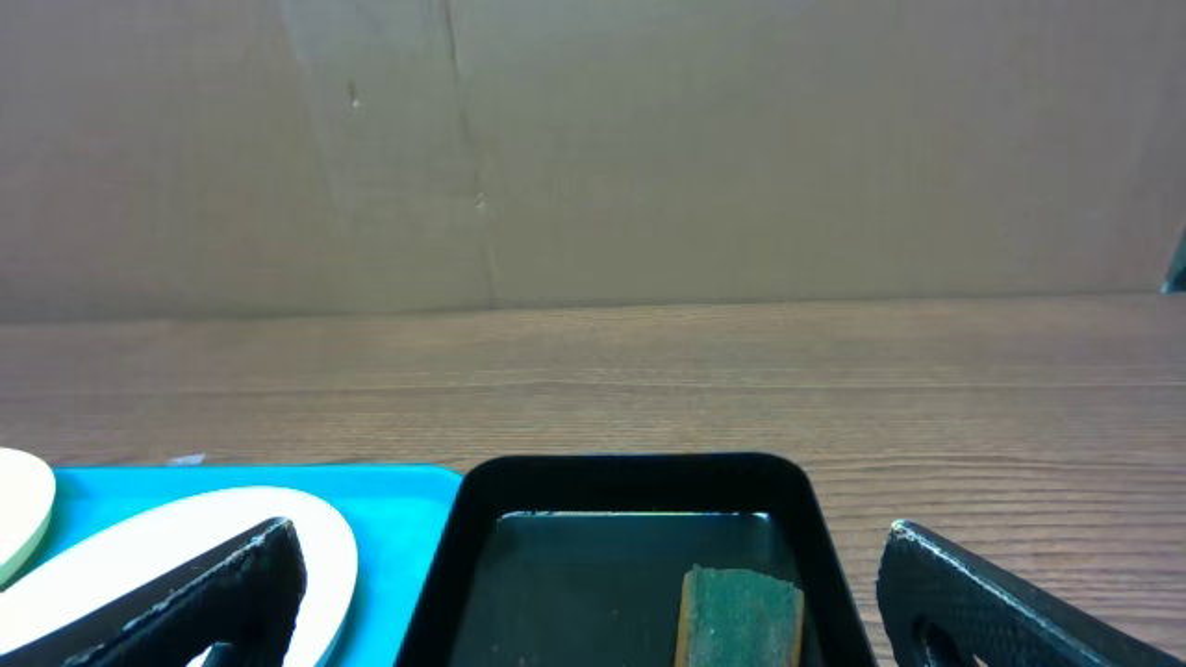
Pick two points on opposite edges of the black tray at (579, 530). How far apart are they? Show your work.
Physical span ≈ 18.6 cm
Edges: (434, 560), (836, 560)
Apparent span = 836 - 434 = 402 px
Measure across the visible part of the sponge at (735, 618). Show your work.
Physical span ≈ 5.2 cm
Edges: (681, 616), (801, 622)
Apparent span = √((801 - 681)² + (622 - 616)²) = 120 px
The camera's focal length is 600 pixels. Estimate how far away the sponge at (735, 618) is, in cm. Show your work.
Depth = focal length · physical span / apparent span = 600 · 5.2 / 120 = 26.0 cm
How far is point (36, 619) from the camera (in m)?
0.302
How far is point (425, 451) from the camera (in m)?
0.434
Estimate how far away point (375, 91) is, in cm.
55.7
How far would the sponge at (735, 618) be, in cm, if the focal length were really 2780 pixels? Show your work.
Depth = focal length · physical span / apparent span = 2780 · 5.2 / 120 = 120.5 cm
